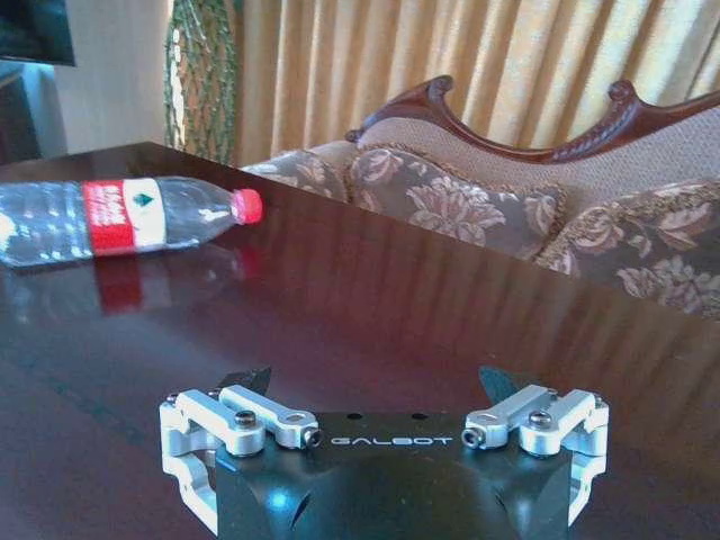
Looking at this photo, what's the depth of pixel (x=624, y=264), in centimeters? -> Pixel (x=624, y=264) sits 118.5 centimeters from the camera.
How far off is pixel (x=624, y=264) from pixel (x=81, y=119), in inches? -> Going straight from pixel (x=81, y=119) to pixel (x=624, y=264) covers 99.0 inches.
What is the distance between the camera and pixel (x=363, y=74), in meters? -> Pixel (x=363, y=74) appears at a camera distance of 2.237 meters.
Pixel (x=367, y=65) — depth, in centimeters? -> From the viewpoint of this photo, pixel (x=367, y=65) is 220.6 centimeters away.
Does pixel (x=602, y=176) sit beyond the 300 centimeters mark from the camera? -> no
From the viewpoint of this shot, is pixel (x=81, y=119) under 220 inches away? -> yes
